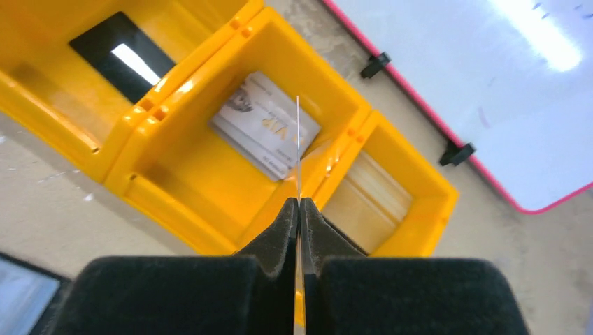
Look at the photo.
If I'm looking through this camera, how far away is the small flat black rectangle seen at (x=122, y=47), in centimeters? About 25.8 cm.
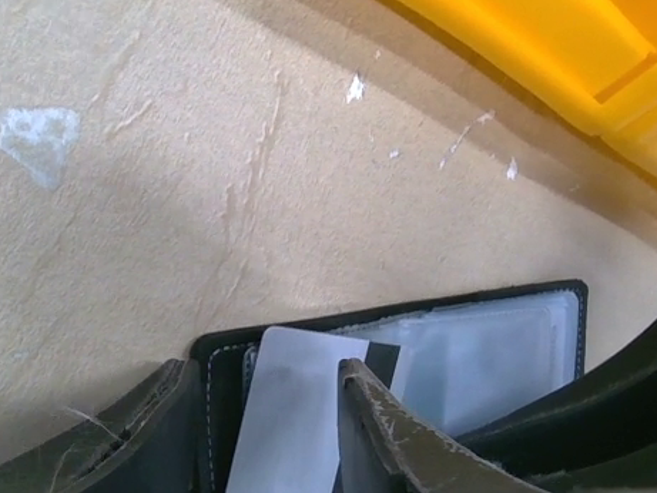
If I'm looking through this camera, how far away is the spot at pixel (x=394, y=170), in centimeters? About 18.3 cm.
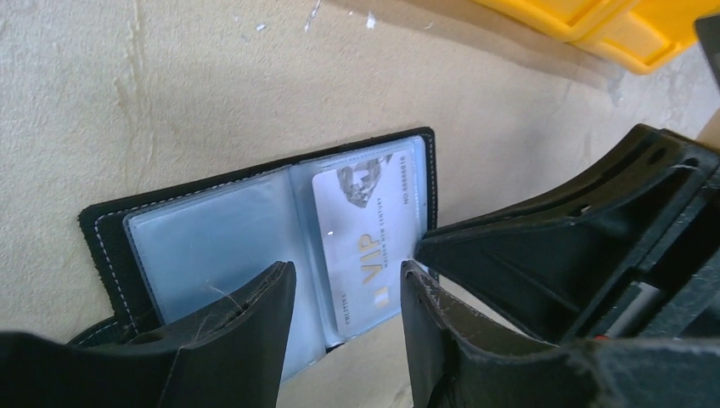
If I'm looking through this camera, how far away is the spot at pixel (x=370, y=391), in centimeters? About 22.1 cm.
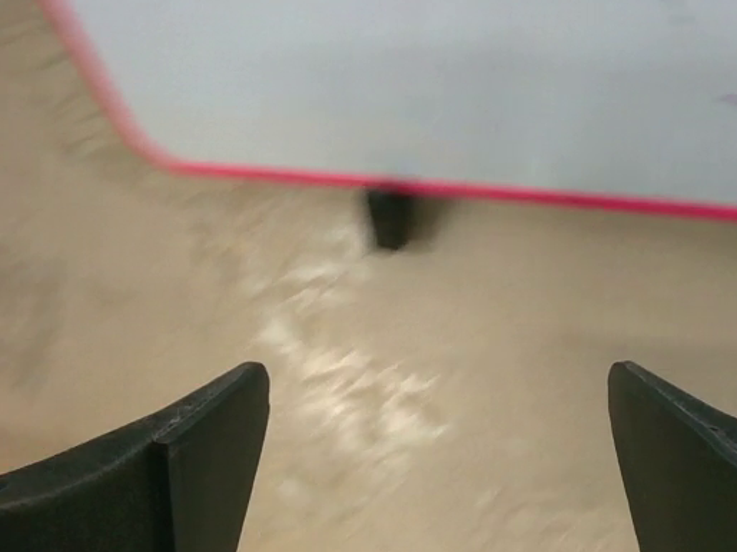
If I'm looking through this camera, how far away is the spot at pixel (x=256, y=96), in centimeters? About 25.3 cm.
